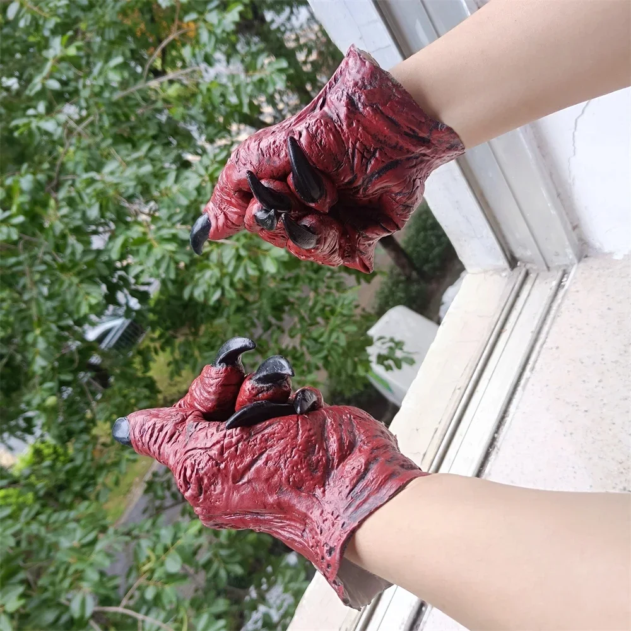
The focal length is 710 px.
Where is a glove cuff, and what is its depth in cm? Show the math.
Pixel: (350, 503)
Edges: (327, 580), (373, 419)
Apparent size = √((373 − 327)² + (580 − 419)²) = 167 px
Physical size ≈ 9.4 cm
Distance = focal length × physical size / apparent size = 710 × 9.4 / 167 = 40.0 cm
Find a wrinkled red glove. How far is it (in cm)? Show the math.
Pixel: (276, 461)
Edges: (140, 411), (370, 514)
Apparent size = √((370 − 140)² + (514 − 411)²) = 252 px
Physical size ≈ 14.7 cm
Distance = focal length × physical size / apparent size = 710 × 14.7 / 252 = 41.4 cm
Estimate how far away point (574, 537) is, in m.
0.34
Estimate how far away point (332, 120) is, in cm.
43.3
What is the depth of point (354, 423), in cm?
42.0
